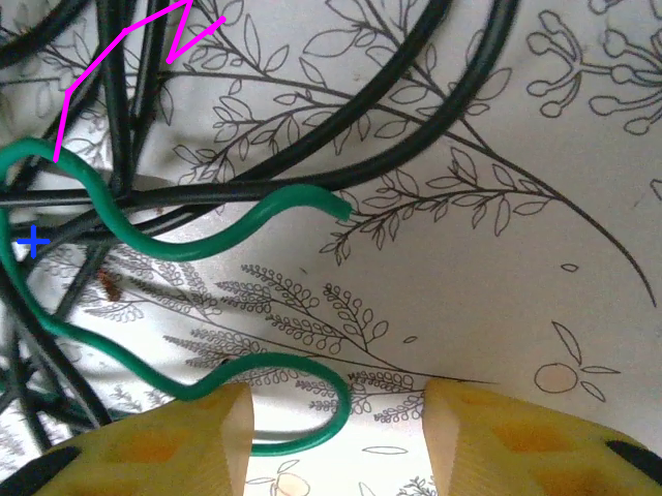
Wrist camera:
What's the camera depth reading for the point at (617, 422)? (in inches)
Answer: 3.4 inches
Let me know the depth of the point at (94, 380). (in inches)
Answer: 4.2 inches
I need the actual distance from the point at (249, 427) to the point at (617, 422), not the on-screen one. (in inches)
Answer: 3.1 inches
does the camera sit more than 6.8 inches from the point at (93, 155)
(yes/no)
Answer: No
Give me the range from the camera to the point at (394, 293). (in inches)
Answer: 3.3 inches
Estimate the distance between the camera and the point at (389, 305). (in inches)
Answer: 3.3 inches
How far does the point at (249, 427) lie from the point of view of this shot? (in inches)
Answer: 3.6 inches
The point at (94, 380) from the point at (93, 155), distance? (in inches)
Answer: 2.4 inches
